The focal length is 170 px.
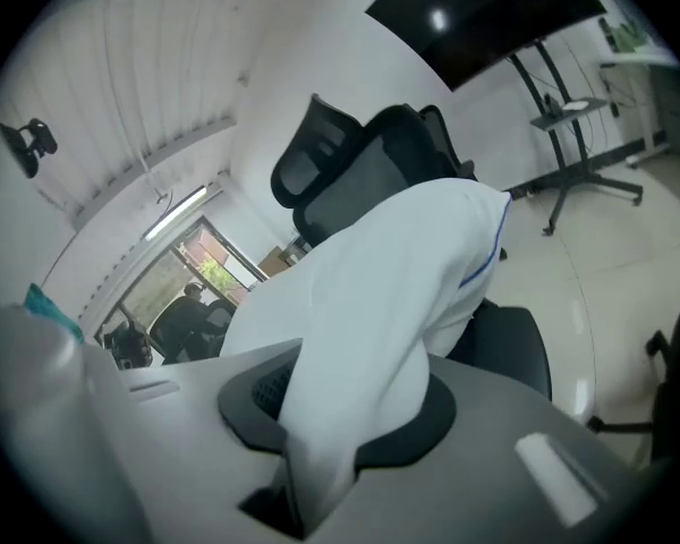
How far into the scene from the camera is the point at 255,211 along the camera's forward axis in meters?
3.097

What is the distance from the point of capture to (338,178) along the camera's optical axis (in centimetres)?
37.7

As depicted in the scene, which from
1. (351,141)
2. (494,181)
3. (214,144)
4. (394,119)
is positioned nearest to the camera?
(394,119)

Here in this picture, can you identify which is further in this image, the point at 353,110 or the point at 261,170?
the point at 261,170

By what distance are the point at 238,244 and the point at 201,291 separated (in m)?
1.201

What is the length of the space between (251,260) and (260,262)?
0.190 metres

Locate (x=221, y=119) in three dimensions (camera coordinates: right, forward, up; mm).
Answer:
(-1637, 1560, 2042)

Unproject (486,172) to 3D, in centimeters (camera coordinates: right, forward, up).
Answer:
(114.1, 95.8, 75.5)

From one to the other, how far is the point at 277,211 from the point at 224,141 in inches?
57.30

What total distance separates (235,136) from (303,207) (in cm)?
273.7

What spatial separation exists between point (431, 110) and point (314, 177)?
0.982 meters

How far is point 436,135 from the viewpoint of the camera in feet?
2.504

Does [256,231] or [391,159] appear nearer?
[391,159]

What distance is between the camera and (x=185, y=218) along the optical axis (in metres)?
2.641

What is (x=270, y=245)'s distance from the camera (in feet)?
10.992

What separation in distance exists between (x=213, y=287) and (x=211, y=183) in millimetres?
2050

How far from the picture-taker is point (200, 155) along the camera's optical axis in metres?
1.822

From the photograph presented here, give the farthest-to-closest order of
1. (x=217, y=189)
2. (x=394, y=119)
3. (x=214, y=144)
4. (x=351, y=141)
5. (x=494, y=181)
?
(x=217, y=189), (x=214, y=144), (x=494, y=181), (x=351, y=141), (x=394, y=119)

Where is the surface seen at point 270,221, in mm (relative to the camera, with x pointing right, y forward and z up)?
(-1400, 3223, 999)

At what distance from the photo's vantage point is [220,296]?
3.036 meters

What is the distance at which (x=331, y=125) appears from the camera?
0.882ft

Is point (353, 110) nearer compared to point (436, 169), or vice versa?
point (436, 169)

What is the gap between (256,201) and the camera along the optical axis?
2.941 m
